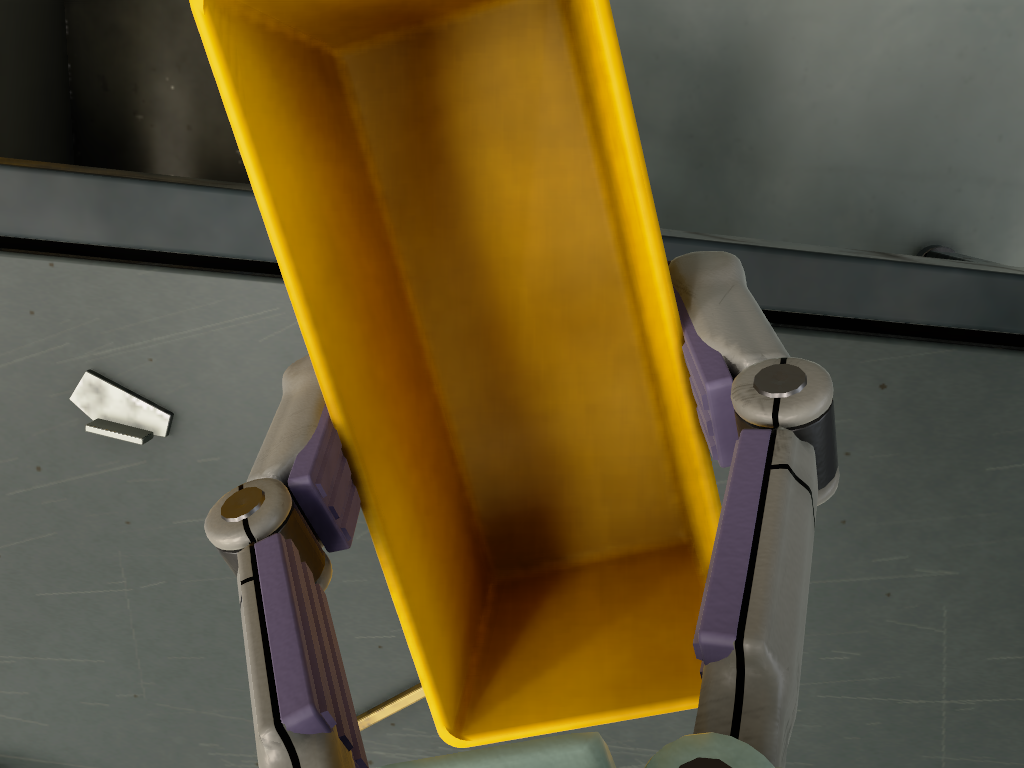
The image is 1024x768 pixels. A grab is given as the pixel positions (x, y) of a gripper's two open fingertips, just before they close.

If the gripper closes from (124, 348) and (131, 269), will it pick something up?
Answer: No

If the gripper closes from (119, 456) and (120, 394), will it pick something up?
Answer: Yes

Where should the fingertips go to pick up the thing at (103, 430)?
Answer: [[123, 463], [130, 390]]

